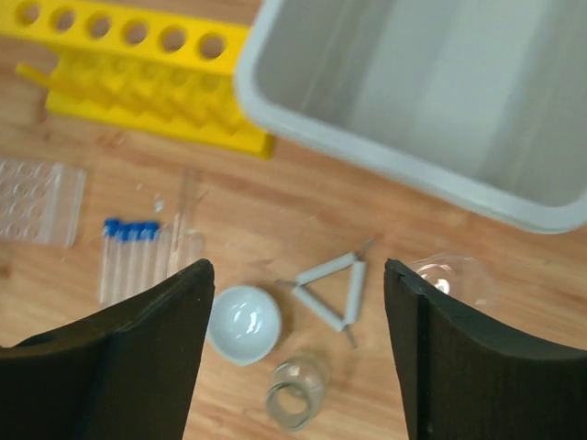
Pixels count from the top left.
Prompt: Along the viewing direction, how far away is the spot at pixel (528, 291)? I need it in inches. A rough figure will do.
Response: About 13 in from the camera.

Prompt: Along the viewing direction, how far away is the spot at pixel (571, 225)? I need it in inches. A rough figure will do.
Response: About 8 in from the camera.

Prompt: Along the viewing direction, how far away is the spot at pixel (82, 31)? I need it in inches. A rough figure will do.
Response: About 12 in from the camera.

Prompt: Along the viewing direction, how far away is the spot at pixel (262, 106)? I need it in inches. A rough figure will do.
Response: About 9 in from the camera.

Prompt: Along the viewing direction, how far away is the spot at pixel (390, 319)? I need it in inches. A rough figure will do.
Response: About 5 in from the camera.

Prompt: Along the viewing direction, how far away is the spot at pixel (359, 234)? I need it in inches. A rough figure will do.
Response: About 14 in from the camera.

